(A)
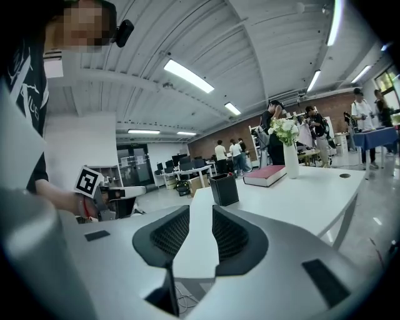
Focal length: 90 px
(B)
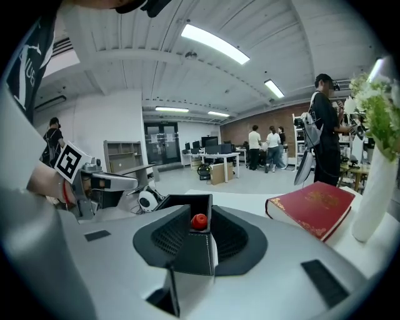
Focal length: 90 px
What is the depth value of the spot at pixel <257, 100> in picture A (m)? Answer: Depth: 3.26 metres.
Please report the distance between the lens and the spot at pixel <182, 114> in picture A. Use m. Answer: About 3.46 metres from the camera.
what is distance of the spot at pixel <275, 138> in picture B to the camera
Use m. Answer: About 2.56 metres from the camera.
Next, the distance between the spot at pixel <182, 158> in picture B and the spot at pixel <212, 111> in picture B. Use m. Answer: approx 2.90 metres
